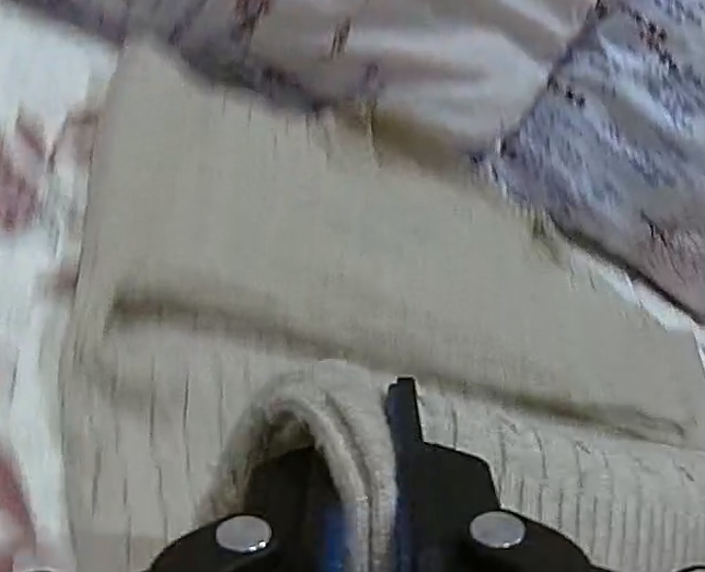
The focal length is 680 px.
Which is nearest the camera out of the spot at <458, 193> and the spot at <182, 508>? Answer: The spot at <182, 508>
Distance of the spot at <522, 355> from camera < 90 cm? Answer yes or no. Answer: Yes
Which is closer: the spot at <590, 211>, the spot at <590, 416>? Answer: The spot at <590, 416>
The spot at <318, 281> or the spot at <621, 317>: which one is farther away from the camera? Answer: The spot at <621, 317>
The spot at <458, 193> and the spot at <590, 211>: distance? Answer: Approximately 15.6 cm
